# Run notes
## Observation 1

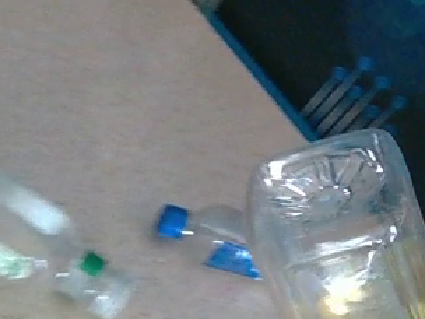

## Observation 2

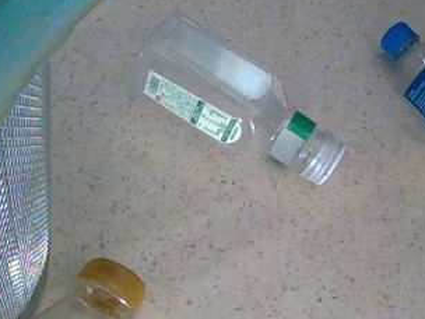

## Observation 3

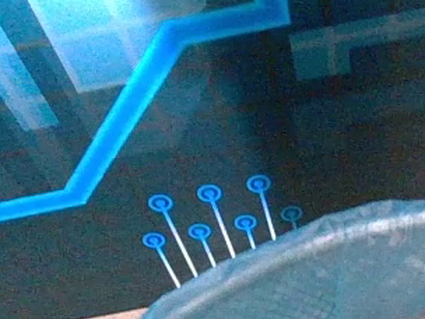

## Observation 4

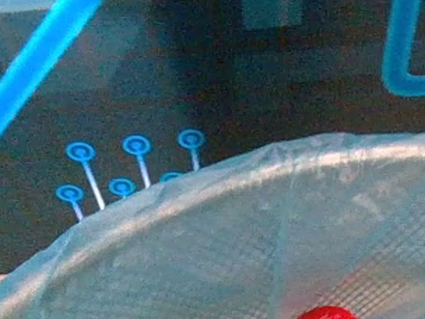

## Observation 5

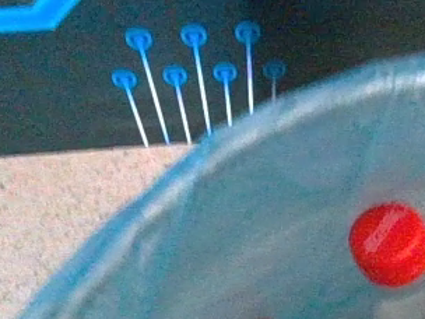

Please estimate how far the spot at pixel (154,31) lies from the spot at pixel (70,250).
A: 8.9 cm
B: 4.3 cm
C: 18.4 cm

C

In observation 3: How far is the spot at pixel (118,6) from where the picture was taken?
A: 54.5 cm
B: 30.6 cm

B

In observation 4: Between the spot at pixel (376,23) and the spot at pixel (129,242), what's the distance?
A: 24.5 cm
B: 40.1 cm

A

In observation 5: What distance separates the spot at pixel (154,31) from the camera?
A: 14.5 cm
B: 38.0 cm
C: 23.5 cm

B

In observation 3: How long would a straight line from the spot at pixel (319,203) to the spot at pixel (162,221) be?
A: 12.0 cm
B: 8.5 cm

A

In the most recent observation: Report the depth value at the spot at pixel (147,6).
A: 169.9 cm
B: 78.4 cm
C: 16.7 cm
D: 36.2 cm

D

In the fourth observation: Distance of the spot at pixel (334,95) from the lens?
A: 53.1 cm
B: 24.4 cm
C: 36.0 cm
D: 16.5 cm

C

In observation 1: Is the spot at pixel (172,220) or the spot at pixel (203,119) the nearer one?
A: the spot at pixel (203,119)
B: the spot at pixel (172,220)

B

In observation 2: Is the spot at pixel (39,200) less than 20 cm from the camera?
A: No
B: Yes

A

